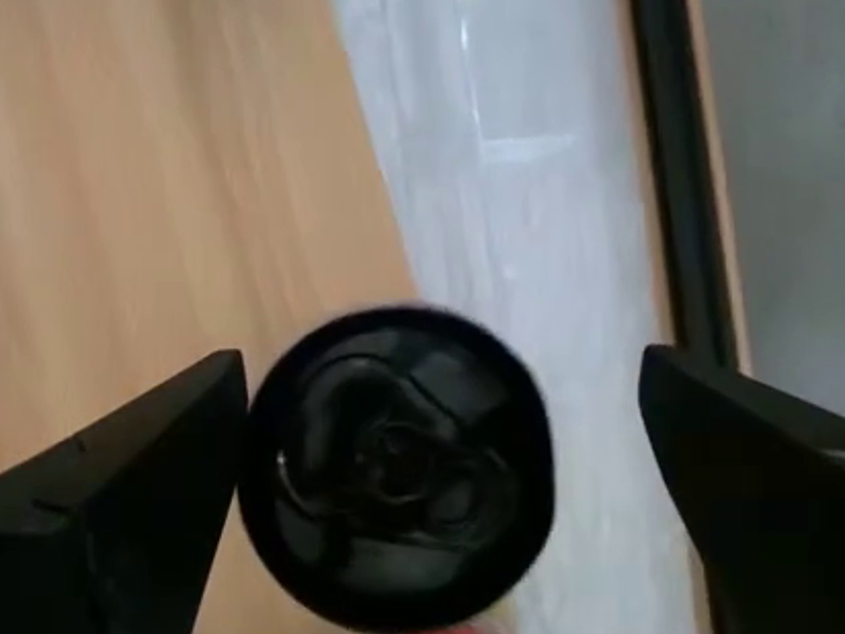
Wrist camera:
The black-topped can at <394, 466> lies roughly 14 mm from the fingertips.
